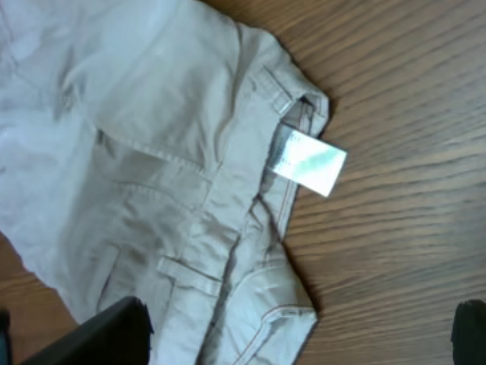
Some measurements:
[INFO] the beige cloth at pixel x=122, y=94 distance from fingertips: 0.38 m
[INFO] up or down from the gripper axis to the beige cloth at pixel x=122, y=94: down
